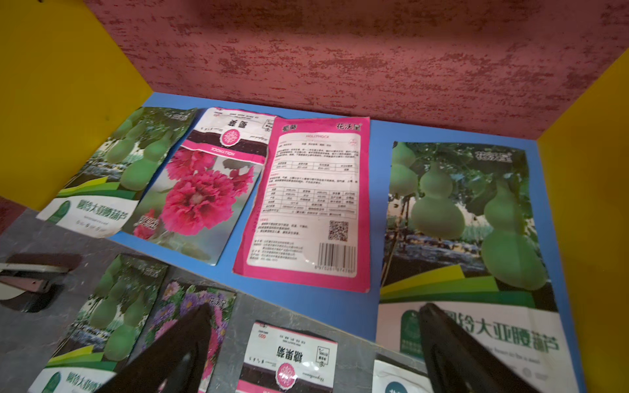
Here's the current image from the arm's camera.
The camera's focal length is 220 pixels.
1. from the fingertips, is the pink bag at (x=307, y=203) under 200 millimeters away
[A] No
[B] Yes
[B]
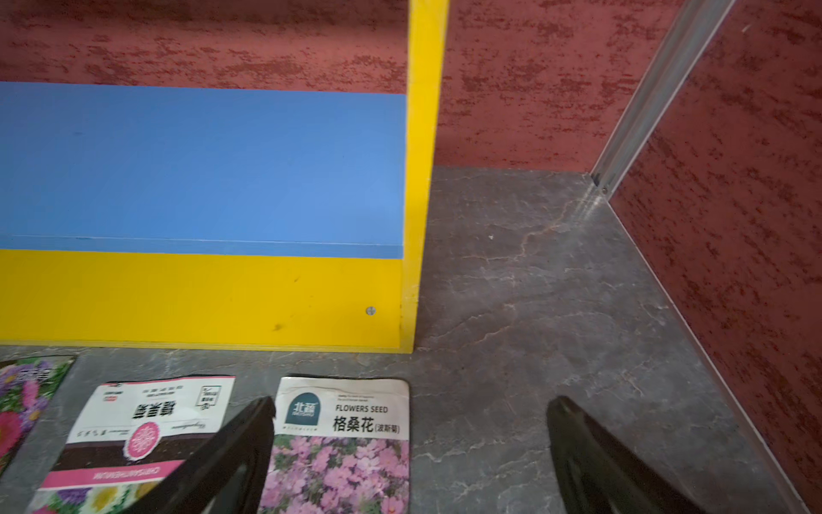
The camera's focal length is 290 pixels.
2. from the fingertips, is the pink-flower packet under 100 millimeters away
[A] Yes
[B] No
[B]
